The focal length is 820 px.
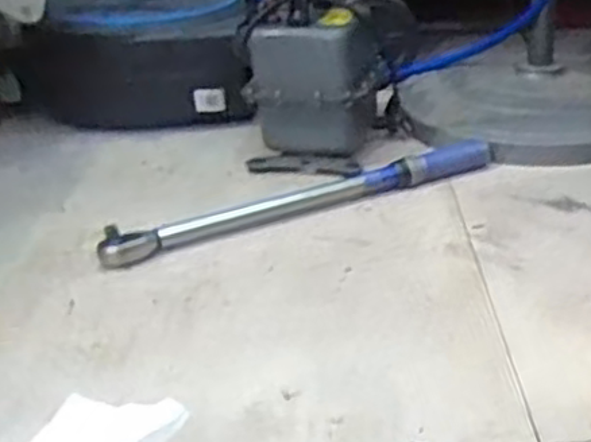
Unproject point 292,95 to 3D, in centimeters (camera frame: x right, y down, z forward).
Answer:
(0.1, -15.6, 108.9)

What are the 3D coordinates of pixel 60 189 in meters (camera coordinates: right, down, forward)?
(-0.298, -0.035, 1.148)

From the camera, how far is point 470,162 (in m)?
1.076

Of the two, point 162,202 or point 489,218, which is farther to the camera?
point 162,202

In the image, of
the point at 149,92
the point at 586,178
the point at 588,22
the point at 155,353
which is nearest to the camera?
the point at 155,353

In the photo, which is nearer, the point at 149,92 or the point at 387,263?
the point at 387,263

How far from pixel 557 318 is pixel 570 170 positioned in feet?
1.201

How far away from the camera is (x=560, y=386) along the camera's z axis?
65.3 centimetres

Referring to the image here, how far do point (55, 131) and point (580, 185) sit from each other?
2.531 feet

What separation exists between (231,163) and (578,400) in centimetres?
64.6

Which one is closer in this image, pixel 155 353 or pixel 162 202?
pixel 155 353

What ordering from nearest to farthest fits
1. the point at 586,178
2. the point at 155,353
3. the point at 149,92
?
1. the point at 155,353
2. the point at 586,178
3. the point at 149,92

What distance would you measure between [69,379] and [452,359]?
1.106 ft

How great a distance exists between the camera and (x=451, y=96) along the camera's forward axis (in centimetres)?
121.8

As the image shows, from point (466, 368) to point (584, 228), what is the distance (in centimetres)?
31.0

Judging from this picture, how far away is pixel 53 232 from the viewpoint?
0.999 meters

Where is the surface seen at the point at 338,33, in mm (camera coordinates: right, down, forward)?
(58, -229, 1066)

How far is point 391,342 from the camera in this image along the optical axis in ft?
2.473

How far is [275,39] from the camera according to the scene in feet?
3.508

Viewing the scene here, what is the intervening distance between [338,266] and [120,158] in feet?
1.537

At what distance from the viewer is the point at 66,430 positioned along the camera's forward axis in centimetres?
56.1

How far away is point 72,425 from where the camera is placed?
564 mm

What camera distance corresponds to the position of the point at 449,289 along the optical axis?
824mm
